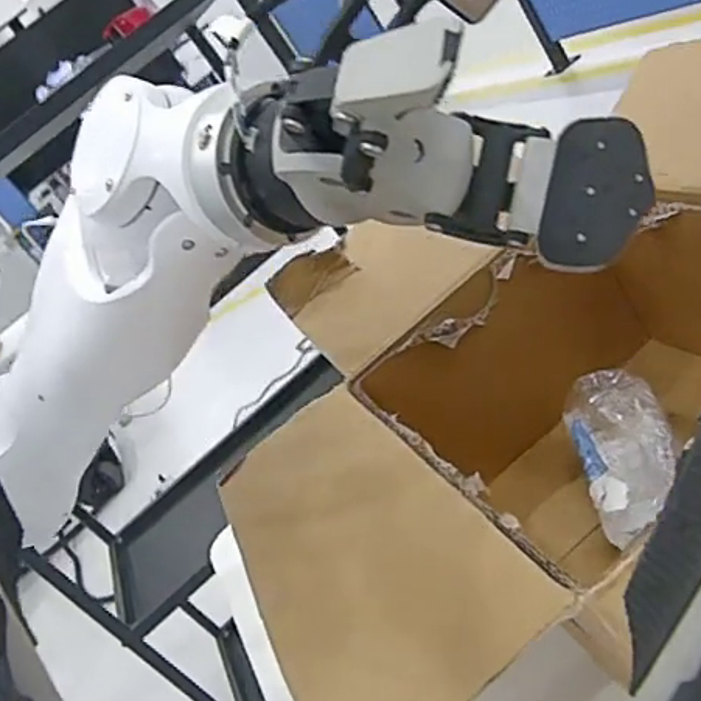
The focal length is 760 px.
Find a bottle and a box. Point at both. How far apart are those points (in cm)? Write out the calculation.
Bottle: at (622, 456), depth ≈ 51.3 cm
Box: at (474, 580), depth ≈ 32.6 cm
Gap across the image ≈ 12.5 cm
Depth gap = 51.3 − 32.6 = 18.7 cm
Straight-line distance = √(gap across the image² + depth gap²) = √(12.5² + 18.7²) = 22.5 cm
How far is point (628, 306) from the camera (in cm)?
64.4
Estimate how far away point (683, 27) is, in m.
2.70
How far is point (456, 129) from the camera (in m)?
0.30
